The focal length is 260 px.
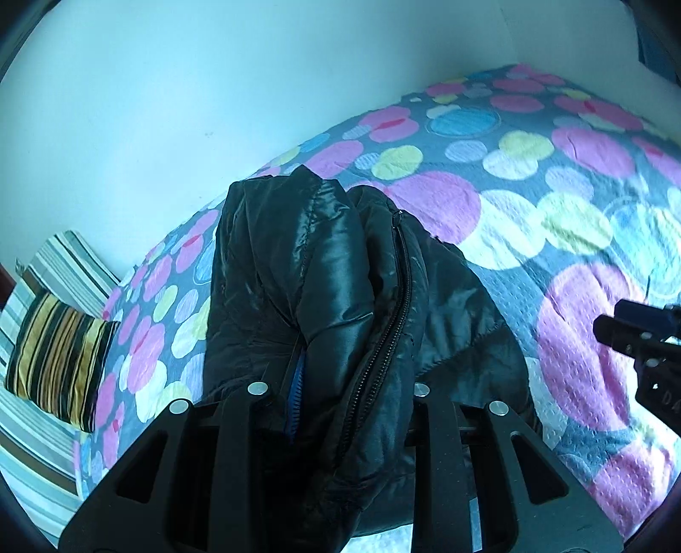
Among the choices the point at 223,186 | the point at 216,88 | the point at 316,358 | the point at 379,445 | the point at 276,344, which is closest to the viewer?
the point at 379,445

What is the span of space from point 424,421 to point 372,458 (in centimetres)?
1.9

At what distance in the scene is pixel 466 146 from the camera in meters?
0.376

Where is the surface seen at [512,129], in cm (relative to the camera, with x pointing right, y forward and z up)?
(31.6, 35.1, 26.8)

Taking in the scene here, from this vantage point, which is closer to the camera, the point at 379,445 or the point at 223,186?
the point at 379,445

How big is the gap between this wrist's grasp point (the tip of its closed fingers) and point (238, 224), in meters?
0.084

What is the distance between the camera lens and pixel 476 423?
6.4cm

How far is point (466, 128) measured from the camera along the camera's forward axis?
0.408 meters

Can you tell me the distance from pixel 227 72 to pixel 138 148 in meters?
0.382

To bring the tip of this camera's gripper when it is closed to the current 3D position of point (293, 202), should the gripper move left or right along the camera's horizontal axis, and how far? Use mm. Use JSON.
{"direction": "left", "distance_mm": 22}

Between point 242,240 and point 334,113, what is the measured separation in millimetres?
717

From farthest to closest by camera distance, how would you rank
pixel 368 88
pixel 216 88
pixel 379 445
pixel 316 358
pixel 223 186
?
1. pixel 223 186
2. pixel 368 88
3. pixel 216 88
4. pixel 316 358
5. pixel 379 445

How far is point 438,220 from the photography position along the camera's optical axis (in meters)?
0.306

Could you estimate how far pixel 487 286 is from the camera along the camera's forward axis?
22.3cm

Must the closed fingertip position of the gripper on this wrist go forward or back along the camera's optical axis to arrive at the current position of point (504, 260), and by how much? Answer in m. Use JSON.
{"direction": "forward", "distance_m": 0.098}

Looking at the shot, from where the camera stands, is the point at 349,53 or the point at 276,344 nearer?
the point at 276,344

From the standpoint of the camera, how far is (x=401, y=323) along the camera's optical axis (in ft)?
0.308

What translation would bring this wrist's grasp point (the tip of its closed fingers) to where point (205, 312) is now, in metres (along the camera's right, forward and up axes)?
(-0.236, 0.281, -0.032)

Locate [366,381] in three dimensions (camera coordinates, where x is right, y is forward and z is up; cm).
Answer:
(0.8, 7.8, -3.4)

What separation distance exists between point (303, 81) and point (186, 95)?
1.164 feet

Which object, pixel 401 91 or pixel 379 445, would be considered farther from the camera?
pixel 401 91

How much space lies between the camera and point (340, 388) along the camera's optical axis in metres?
0.083

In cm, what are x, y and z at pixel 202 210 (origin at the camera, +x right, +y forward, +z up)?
(-46.5, 77.5, 21.4)

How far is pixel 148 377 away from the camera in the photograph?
1.212ft

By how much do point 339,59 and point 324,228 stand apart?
0.749m

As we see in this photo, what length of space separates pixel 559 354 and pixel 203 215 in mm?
871

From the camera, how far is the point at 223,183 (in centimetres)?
76.3
